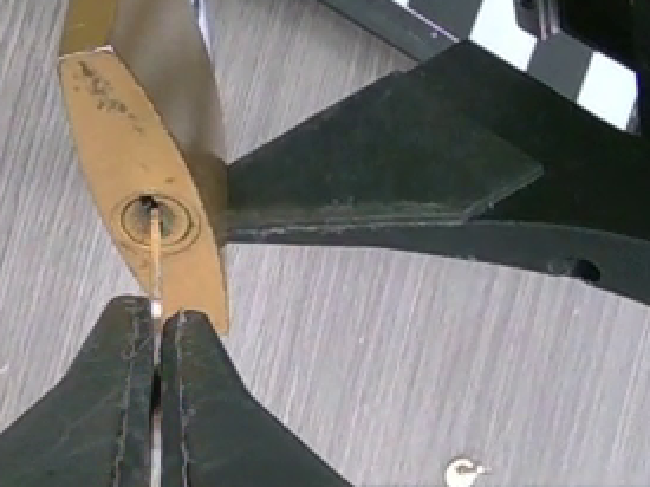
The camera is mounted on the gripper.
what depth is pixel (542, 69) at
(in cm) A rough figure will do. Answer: 45 cm
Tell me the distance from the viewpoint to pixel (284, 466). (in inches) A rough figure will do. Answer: 3 in
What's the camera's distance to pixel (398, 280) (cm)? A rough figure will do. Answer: 45 cm
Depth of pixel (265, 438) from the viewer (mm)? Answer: 94 mm
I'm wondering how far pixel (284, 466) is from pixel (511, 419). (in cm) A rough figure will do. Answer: 43 cm
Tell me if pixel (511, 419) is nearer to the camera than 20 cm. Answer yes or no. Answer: no
